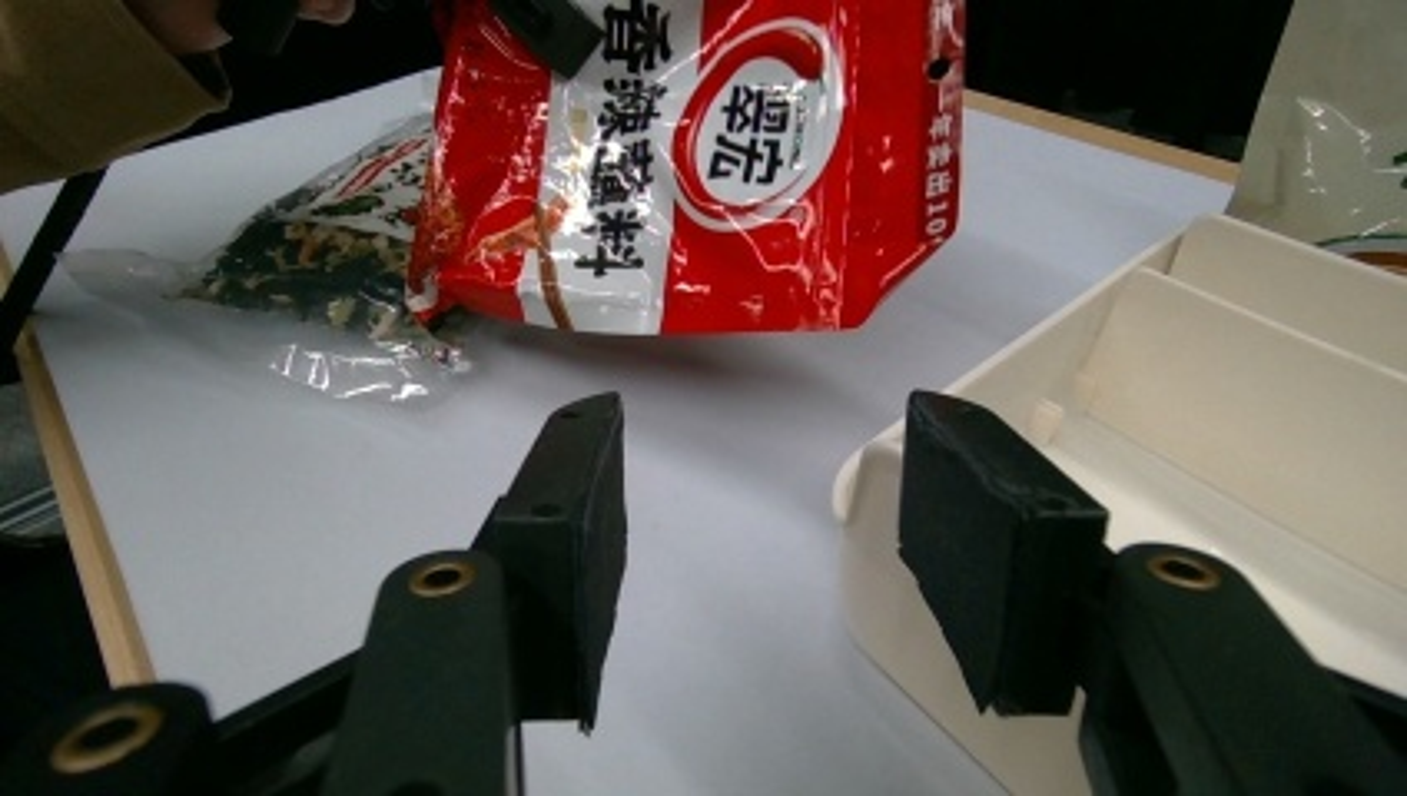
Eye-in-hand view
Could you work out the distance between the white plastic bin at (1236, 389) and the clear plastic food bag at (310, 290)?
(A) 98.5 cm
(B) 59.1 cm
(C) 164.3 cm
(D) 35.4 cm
(D)
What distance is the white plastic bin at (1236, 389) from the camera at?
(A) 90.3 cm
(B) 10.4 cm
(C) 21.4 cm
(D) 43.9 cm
(C)
